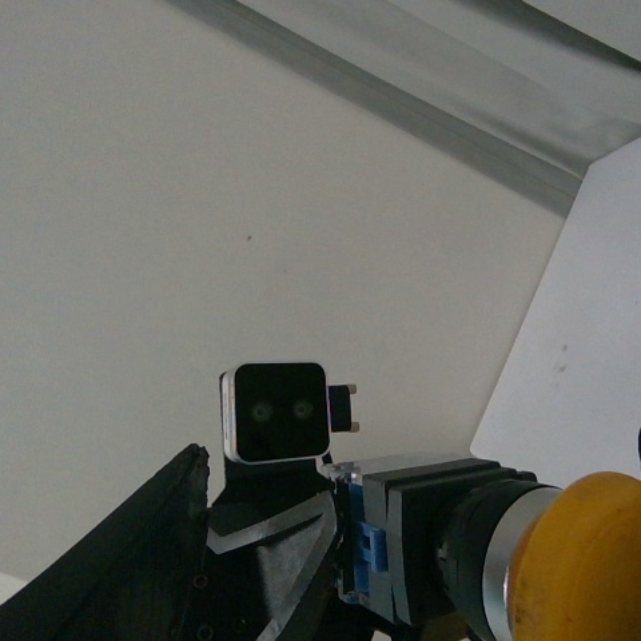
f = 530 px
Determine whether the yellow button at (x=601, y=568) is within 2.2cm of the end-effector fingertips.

No.

